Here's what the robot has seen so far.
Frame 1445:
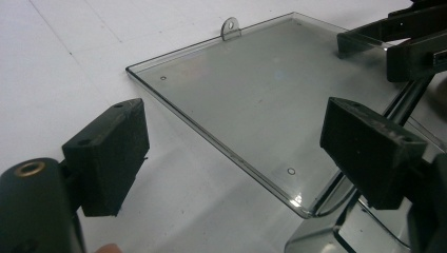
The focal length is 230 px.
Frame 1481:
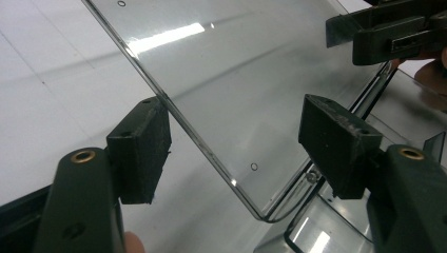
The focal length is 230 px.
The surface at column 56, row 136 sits 12.1 cm from the camera.
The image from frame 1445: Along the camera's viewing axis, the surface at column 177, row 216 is 10.1 cm out.
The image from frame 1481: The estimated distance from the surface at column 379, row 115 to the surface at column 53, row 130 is 25.2 cm.
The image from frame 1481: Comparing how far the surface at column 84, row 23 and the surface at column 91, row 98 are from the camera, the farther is the surface at column 84, row 23.
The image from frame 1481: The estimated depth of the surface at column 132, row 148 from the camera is 6.0 cm.
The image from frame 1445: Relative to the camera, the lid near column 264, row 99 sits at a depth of 15.6 cm.
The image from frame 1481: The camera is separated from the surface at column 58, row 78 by 14.3 cm.
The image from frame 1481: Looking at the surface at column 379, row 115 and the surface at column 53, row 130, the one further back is the surface at column 379, row 115.
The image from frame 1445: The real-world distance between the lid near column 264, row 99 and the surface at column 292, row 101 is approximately 2.3 cm.
